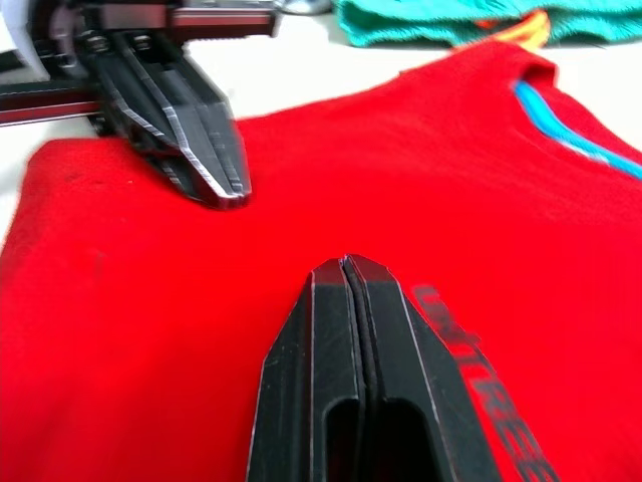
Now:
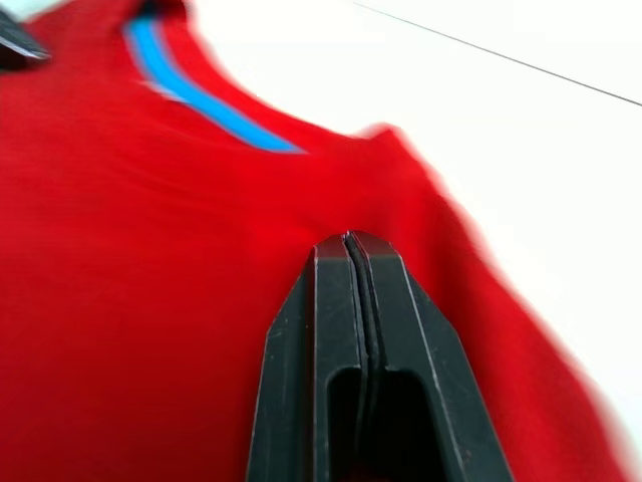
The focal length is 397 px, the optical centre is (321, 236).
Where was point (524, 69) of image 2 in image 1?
out of view
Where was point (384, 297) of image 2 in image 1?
on the gripper
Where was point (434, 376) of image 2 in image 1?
on the gripper
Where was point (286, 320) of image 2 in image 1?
on the gripper
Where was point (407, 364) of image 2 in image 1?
on the gripper
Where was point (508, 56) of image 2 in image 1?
out of view
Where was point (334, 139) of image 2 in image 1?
out of view
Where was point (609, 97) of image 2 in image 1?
out of view
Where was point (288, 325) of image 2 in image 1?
on the gripper
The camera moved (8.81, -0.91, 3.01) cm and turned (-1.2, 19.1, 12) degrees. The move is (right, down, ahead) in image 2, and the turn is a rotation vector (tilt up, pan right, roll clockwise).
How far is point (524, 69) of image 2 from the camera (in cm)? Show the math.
Match in image 1: out of view, so can't triangulate
Estimated depth ≈ 21.2 cm
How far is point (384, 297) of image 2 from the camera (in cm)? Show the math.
Match in image 1: it moves with the camera, so can't triangulate
Estimated depth ≈ 6.3 cm
